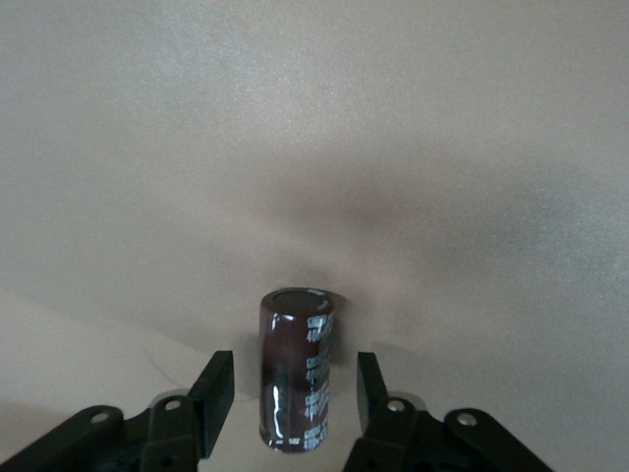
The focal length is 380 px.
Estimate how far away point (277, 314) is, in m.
0.141
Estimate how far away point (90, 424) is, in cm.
10.3
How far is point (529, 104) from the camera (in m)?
0.139
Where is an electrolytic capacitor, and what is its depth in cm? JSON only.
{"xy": [298, 368], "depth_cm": 14.3}
